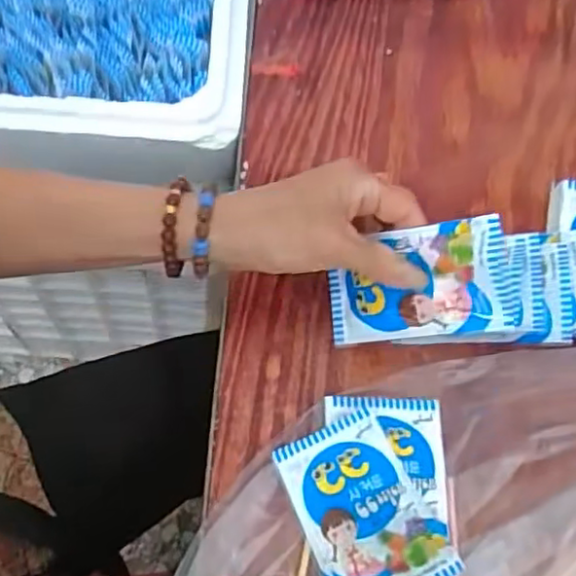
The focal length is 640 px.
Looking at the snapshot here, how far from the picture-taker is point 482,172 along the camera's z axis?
18.80 inches

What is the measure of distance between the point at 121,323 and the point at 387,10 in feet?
1.75

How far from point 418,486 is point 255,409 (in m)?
0.11

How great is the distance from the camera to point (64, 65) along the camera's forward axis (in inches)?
19.03

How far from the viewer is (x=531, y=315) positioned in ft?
1.29

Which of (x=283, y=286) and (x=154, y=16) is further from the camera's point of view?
(x=154, y=16)

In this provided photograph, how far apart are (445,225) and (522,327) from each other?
0.08 meters

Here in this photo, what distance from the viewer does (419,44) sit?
0.52 meters

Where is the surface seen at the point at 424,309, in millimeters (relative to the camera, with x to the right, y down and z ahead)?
(76, 14, 374)

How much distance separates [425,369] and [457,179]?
14.9 centimetres

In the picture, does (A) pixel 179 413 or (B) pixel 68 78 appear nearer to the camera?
(B) pixel 68 78

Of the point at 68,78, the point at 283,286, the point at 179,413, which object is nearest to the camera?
the point at 283,286

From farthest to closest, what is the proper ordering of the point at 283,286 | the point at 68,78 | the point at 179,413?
the point at 179,413, the point at 68,78, the point at 283,286

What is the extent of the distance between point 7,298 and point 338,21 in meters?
0.52

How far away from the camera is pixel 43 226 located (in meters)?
0.34

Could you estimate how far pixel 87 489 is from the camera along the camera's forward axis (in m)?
0.54

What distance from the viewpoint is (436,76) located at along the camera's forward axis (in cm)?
50.6

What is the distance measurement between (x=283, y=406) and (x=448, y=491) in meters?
0.11

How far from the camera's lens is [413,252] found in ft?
1.20

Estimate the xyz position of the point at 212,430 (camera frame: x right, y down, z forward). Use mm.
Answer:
(-48, 88, 383)

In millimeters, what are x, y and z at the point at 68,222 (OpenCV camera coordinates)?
(-123, -36, 344)

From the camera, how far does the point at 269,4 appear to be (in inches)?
20.55
